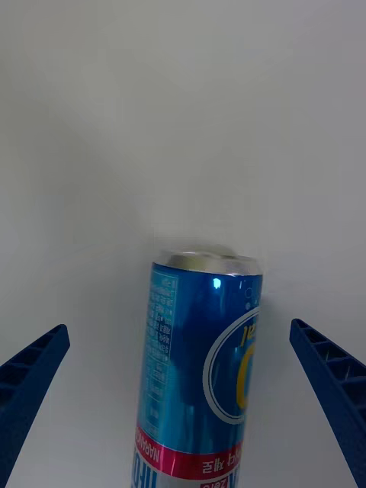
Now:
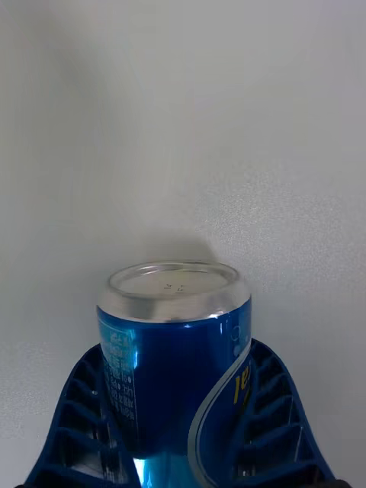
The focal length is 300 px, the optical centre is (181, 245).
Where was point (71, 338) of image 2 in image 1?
[123, 327]
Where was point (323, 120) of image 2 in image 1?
[286, 128]
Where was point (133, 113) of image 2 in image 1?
[145, 151]
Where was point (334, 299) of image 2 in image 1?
[324, 261]
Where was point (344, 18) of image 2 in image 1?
[285, 57]
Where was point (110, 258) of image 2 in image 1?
[144, 259]
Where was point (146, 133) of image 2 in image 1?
[156, 162]
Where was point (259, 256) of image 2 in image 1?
[258, 237]
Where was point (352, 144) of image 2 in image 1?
[312, 141]
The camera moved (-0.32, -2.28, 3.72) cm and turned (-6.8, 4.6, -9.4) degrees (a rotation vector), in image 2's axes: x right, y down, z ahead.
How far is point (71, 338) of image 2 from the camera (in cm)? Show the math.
Match in image 1: (123, 327)
Lens distortion: small
With the camera's turn undone = (123, 327) rotated by (6.8, -4.6, 9.4) degrees = (90, 279)
Disparity in y = 279 − 338 = -59 px
Pixels from centre = 279 − 245 = 34 px
Depth = (focal length × move down − pixels from centre × move ahead) ÷ disparity = (300 × (-2.28) − 34 × 3.72) ÷ (-59) = (-684 − 126.48) ÷ (-59) = -810.48 ÷ (-59) = 13.7 cm
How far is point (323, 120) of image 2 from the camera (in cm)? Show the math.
Match in image 1: (286, 128)
Lens distortion: small
With the camera's turn undone = (286, 128) rotated by (6.8, -4.6, 9.4) degrees = (285, 107)
Disparity in x = 285 − 323 = -38 px
Pixels from centre = 285 − 181 = 104 px
Depth = (focal length × move right − pixels from centre × move ahead) ÷ disparity = (300 × (-0.32) − 104 × 3.72) ÷ (-38) = (-96 − 386.88) ÷ (-38) = -482.88 ÷ (-38) = 12.7 cm
